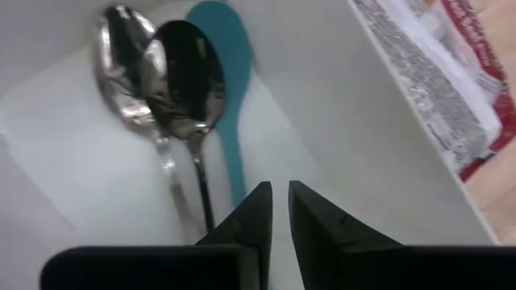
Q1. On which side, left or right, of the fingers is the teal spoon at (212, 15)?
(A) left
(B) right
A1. A

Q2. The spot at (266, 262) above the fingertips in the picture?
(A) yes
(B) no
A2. B

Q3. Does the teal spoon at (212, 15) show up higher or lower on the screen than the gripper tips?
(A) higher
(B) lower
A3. A

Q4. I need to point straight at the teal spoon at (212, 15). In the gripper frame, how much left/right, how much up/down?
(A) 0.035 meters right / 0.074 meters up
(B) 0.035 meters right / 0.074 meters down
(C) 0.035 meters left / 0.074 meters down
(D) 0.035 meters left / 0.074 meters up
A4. D

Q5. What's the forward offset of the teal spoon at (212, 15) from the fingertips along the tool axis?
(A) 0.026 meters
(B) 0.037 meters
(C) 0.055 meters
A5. C

